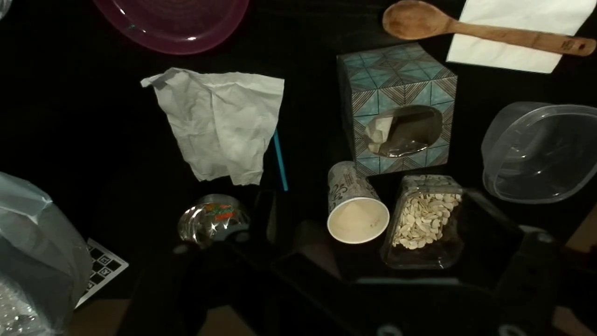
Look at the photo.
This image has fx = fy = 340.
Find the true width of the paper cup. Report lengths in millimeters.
Edge to edge, the paper cup spans 80 mm.
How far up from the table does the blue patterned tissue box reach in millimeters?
In this pose, the height of the blue patterned tissue box is 131 mm.
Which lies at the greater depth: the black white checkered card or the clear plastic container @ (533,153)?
Measured from the camera, the farther of the black white checkered card and the clear plastic container @ (533,153) is the black white checkered card.
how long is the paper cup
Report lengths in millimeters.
The physical length of the paper cup comes to roughly 117 mm.
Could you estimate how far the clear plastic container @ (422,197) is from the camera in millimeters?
Measured from the camera, the clear plastic container @ (422,197) is 576 mm away.
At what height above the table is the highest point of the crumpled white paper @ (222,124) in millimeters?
The top of the crumpled white paper @ (222,124) is 23 mm above the table.
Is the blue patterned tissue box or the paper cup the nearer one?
Comparing how far the blue patterned tissue box and the paper cup are from the camera, the nearer is the blue patterned tissue box.
